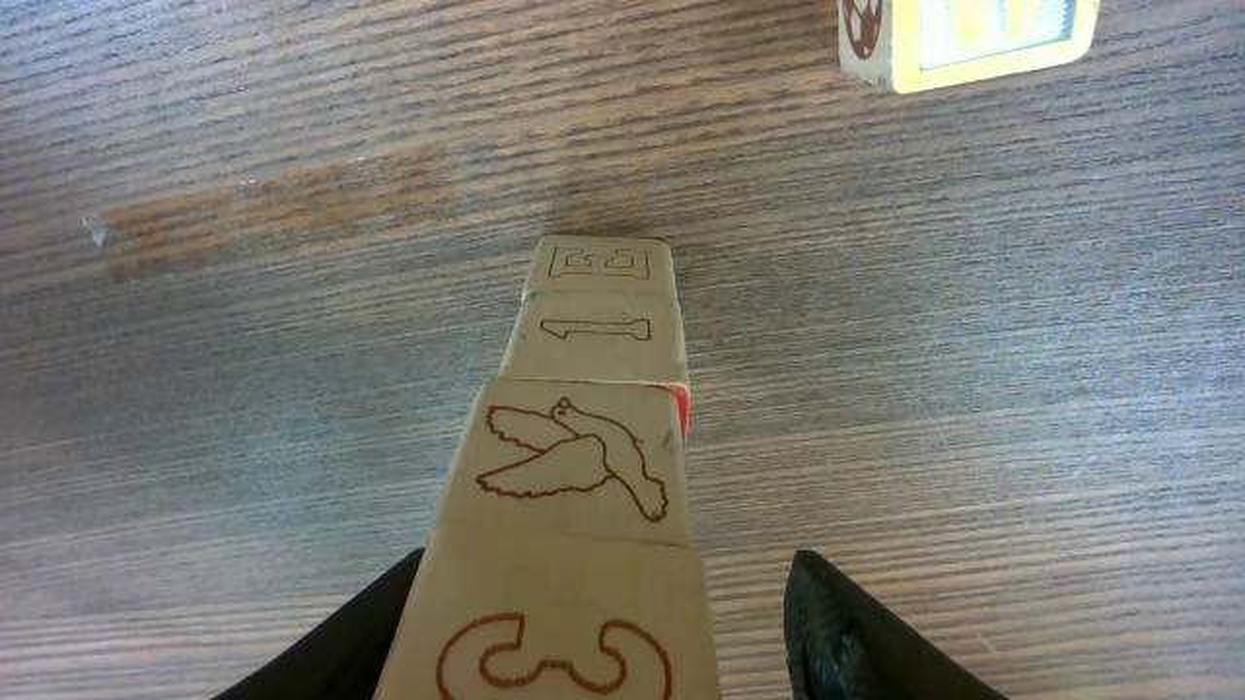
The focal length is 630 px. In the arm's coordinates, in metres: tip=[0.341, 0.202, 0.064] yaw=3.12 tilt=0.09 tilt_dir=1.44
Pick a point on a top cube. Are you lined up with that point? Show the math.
Top cube: pixel (567, 652)
Where the gripper would land: (621, 337)
Gap right in the image ≈ -0.004 m
Gap up in the image ≈ 0.025 m (as if seen from straight overhead; perspective puts the point's pixel below the landing spot)
Image right, in the arm's axes = (cos(yaw), sin(yaw)) = (cos(3.12), sin(3.12)) = (-1.000, 0.022)
Image up, in the arm's axes = (-sin(yaw), cos(yaw)) = (-0.022, -1.000)
Move = gap right * image right + gap up * image up = -0.004 * (-1.000, 0.022) + 0.025 * (-0.022, -1.000) = (0.003, -0.025) m
New position = tip + move = (0.341, 0.202) + (0.003, -0.025) = (0.344, 0.177) m
Distance to move = sqrt(0.003^2 + (-0.025)^2) = 0.025 m
Lined up (within 0.02 m)? 0.025 >= 0.02, so no
